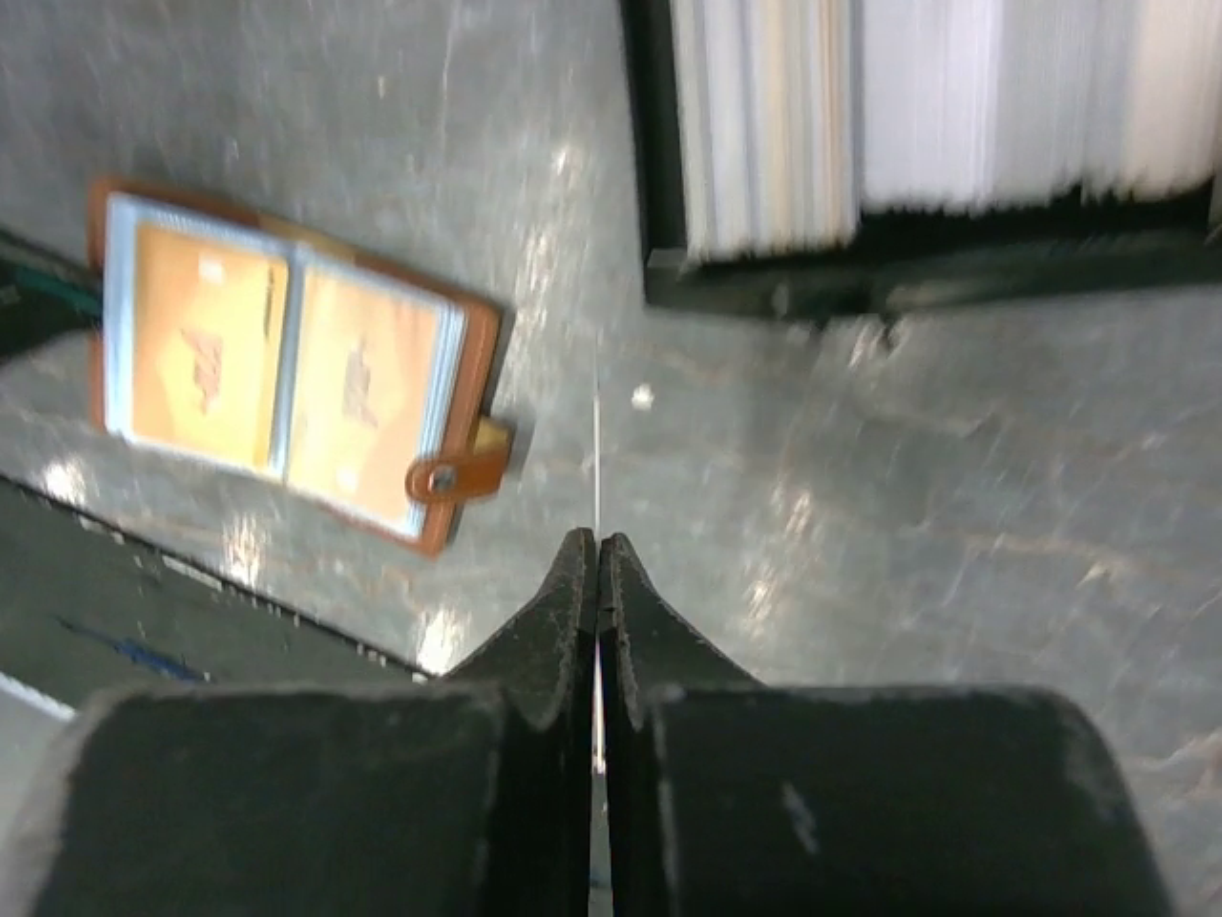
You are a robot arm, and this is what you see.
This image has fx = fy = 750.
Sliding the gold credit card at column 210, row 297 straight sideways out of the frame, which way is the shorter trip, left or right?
left
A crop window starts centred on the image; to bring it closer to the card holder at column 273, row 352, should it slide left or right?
left
